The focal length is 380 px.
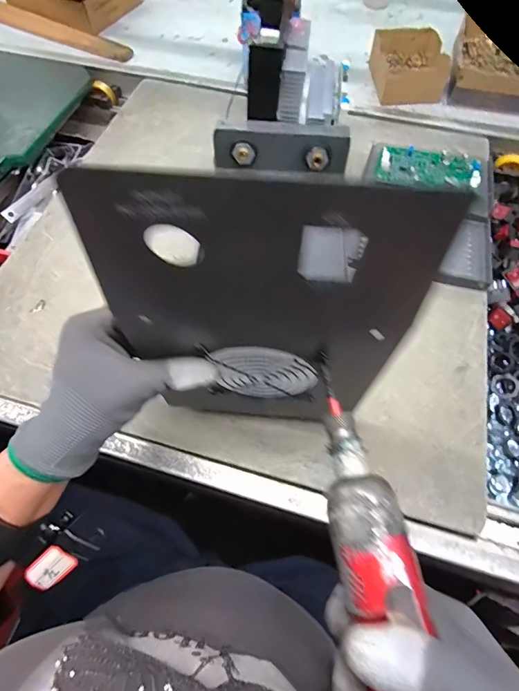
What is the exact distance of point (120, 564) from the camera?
18.20 inches

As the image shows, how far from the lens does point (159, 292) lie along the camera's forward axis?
31.9 cm

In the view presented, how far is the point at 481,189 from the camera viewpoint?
515 millimetres

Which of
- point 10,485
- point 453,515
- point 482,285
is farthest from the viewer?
point 482,285

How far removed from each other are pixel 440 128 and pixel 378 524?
66.0 centimetres

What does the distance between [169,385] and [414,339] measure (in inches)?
11.76

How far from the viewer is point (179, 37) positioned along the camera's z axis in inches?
29.63

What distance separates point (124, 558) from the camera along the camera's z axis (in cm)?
46.9

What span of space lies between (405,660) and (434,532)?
0.216 metres

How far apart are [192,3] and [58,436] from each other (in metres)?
0.962

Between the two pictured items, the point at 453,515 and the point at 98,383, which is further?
the point at 453,515

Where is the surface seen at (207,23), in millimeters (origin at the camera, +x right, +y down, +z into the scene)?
(-105, -651, 774)

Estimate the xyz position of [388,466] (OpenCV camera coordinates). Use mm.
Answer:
(125, 117, 373)

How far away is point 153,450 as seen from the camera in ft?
1.241

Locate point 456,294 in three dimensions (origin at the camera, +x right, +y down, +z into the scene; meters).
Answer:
(0.246, -0.064, 0.479)

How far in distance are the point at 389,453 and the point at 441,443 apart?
0.055 meters

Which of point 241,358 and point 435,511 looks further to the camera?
point 435,511

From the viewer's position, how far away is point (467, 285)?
473 millimetres

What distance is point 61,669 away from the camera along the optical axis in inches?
8.01

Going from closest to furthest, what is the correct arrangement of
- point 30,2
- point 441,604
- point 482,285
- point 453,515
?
point 441,604 < point 453,515 < point 482,285 < point 30,2

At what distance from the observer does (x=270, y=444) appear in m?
0.387

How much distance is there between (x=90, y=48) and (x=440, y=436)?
2.903ft

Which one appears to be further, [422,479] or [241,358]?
[422,479]
